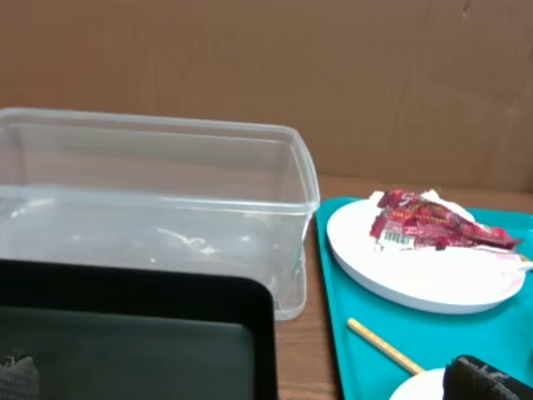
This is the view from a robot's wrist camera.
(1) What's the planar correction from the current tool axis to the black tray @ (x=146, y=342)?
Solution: 7.2 centimetres to the left; 14.9 centimetres down
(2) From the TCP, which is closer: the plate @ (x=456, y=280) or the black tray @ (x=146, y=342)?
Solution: the black tray
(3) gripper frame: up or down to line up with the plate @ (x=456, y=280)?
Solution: down
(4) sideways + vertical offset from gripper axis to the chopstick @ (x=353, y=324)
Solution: 8.9 centimetres to the right; 15.2 centimetres down
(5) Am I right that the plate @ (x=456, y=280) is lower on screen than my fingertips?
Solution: no
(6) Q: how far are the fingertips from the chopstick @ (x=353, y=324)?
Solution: 26.7 centimetres
